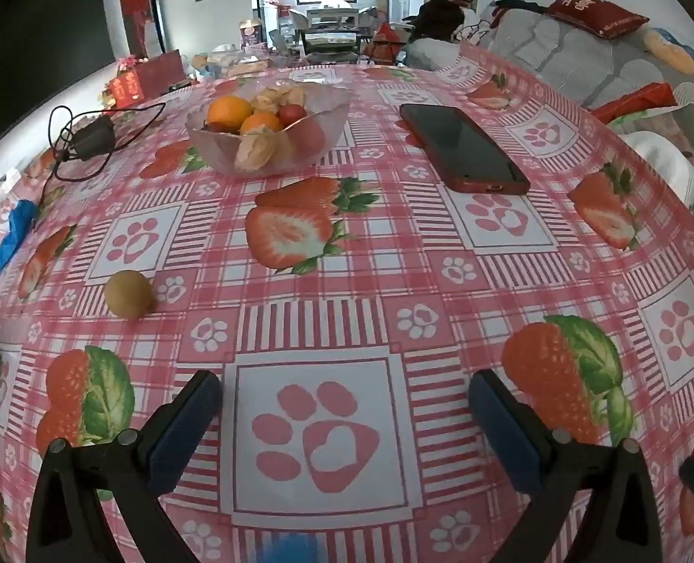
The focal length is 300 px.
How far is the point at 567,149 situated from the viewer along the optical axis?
217 millimetres

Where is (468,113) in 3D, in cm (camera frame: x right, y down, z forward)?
(14.9, -20.7, 29.7)

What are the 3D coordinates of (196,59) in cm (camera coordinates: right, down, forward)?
(-50.6, -76.4, 69.3)

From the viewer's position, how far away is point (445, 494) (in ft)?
0.275

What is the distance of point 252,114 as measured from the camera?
0.631ft

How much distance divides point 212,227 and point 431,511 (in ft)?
0.613

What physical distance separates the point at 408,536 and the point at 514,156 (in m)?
0.301

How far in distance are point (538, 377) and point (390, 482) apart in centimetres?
8.2

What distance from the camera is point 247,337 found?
0.405ft

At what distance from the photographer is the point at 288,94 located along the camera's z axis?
0.208 metres

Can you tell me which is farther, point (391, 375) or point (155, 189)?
point (155, 189)

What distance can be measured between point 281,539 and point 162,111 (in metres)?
0.536

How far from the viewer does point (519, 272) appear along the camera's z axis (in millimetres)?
147

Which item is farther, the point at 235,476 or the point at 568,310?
the point at 568,310

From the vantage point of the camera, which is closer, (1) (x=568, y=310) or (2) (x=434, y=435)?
(2) (x=434, y=435)

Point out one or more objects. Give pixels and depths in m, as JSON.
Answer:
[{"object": "bowl", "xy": [267, 128], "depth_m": 0.169}, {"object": "lone kiwi", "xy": [129, 293], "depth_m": 0.114}]

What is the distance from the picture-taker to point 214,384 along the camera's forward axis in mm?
100

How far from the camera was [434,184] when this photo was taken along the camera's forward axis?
0.645ft
